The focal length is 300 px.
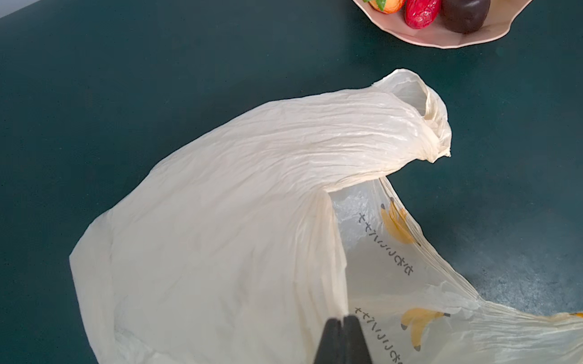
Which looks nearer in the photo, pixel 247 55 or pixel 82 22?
pixel 247 55

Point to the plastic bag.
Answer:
(217, 233)

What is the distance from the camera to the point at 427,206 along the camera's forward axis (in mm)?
339

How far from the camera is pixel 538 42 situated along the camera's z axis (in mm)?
337

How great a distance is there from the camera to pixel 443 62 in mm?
359

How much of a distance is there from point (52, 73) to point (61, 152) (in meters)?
0.110

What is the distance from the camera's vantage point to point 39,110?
462 mm

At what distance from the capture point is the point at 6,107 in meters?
0.472

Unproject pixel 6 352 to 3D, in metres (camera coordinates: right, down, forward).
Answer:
(-0.316, 0.180, 0.412)

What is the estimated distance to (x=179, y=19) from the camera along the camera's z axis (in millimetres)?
446

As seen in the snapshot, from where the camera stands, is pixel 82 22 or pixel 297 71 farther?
pixel 82 22

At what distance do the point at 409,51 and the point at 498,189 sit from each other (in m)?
0.197

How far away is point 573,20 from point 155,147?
0.565 meters

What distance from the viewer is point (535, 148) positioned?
321 mm

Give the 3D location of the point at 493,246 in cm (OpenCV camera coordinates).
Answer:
(23.1, 6.9, 31.7)

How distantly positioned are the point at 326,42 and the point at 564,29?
312mm

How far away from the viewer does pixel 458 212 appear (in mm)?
330

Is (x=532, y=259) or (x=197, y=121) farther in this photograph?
(x=197, y=121)
